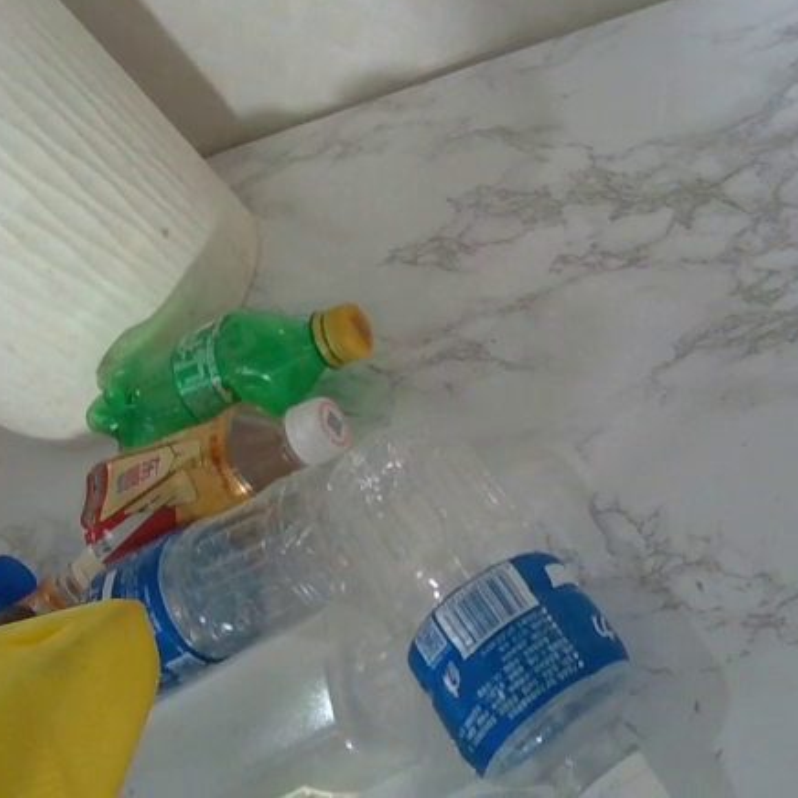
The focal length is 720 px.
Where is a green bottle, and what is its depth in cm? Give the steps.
Location: (258, 357)
Edges: (95, 399), (372, 337)
Apparent span = √((372 - 95)² + (399 - 337)²) = 284 px
Real span ≈ 15.8 cm
Distance = focal length · real span / apparent span = 720 · 15.8 / 284 = 40.1 cm
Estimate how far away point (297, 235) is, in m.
0.494
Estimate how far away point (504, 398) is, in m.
0.346
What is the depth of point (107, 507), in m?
0.341
